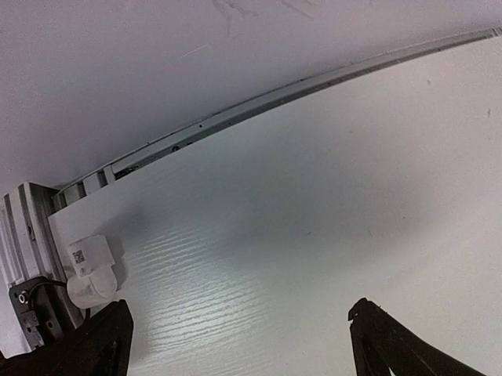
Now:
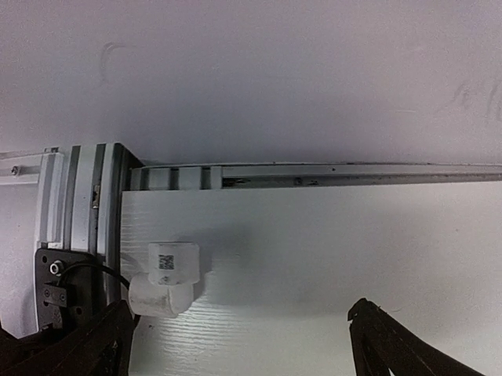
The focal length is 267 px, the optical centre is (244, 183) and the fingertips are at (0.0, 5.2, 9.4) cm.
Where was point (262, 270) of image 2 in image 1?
[164, 237]
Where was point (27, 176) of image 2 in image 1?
out of view
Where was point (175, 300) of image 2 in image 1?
[97, 285]
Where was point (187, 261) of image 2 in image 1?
[93, 250]
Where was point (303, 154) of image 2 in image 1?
[165, 125]
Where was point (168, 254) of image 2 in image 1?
[77, 250]
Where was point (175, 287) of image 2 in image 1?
[93, 274]
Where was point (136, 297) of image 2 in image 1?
[73, 293]
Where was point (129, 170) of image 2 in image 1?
[50, 199]
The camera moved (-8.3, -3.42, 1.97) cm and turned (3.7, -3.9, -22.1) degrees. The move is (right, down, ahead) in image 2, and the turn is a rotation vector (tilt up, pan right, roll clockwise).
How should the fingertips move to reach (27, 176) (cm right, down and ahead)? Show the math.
Match in image 1: out of view, so can't triangulate
Estimated depth ≈ 21.6 cm
Right of the camera ≈ -22.7 cm
Down from the camera ≈ -0.7 cm
Offset = (right, down, depth) - fingertips = (-22.7, -0.7, 21.6) - (0.0, 5.2, 9.4) = (-22.7, -5.9, 12.2) cm
Is that point where the fingertips would close? no
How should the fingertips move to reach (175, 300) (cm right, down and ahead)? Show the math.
Match in image 1: (97, 285)
Lens distortion: too large to triangulate
Estimated depth ≈ 16.8 cm
Right of the camera ≈ -4.8 cm
Down from the camera ≈ 8.1 cm
Offset = (right, down, depth) - fingertips = (-4.8, 8.1, 16.8) - (0.0, 5.2, 9.4) = (-4.8, 2.9, 7.4) cm
Is that point where the fingertips would close? no
